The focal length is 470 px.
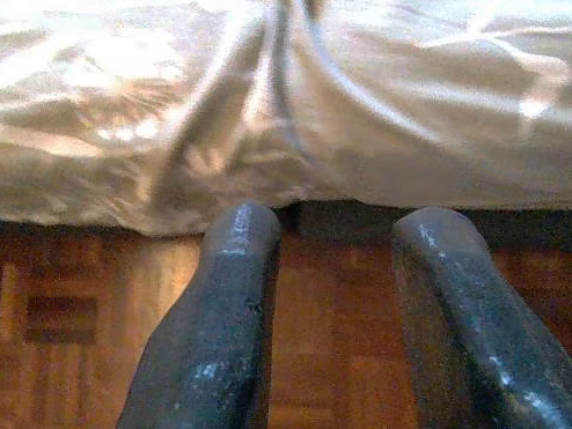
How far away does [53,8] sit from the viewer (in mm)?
335

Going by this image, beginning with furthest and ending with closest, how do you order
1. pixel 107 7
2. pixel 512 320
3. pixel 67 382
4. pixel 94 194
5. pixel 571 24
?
pixel 67 382 > pixel 94 194 > pixel 107 7 > pixel 571 24 > pixel 512 320

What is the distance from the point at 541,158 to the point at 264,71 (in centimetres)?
19.2

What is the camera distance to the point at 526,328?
0.06 meters

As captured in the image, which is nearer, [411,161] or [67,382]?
[411,161]

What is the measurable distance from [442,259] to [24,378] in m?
0.90

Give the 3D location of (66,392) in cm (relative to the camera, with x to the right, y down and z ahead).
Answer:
(-35.7, 29.0, 76.9)

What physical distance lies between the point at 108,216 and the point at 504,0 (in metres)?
0.35

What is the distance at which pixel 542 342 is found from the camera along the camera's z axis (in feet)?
0.20

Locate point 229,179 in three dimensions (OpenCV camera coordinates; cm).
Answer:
(-4.1, -2.6, 34.4)

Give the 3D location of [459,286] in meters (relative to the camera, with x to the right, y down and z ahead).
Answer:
(0.026, 0.011, 0.069)

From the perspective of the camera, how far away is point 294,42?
300 millimetres

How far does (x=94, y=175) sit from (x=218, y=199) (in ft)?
0.31

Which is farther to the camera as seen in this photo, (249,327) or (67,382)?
(67,382)

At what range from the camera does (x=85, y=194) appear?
0.38 metres

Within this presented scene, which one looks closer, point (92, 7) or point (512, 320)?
point (512, 320)

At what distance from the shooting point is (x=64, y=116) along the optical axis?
0.33 m

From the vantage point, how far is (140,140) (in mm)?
328

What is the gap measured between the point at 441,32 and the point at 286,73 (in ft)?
0.33

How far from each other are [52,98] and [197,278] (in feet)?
1.02

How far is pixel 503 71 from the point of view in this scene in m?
0.28

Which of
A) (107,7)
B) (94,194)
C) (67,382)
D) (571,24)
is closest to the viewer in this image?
(571,24)

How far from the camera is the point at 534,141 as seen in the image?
28.8 centimetres
